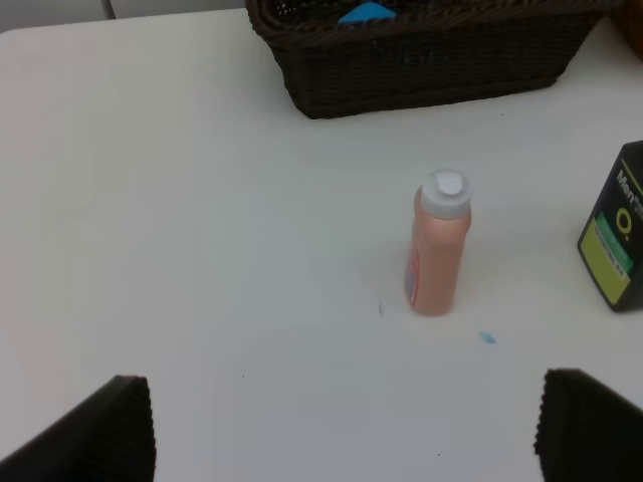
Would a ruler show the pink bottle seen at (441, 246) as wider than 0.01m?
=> Yes
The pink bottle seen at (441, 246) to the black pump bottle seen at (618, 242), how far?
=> 0.121m
